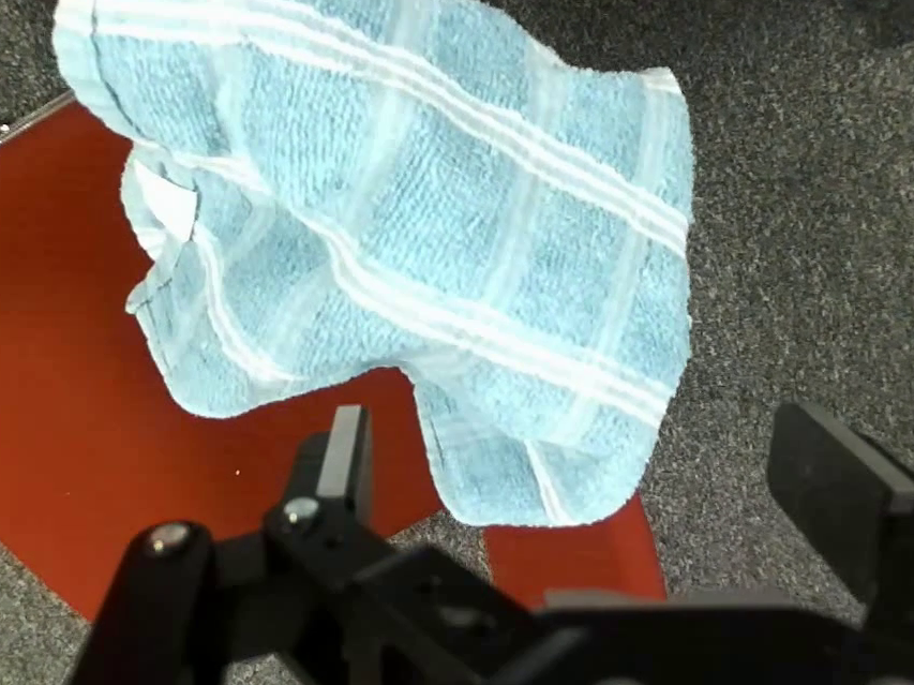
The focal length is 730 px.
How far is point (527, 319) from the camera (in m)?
0.22
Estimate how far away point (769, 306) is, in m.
1.05
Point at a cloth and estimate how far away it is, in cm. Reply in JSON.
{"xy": [408, 188], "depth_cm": 19.7}
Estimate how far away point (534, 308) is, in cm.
21.7
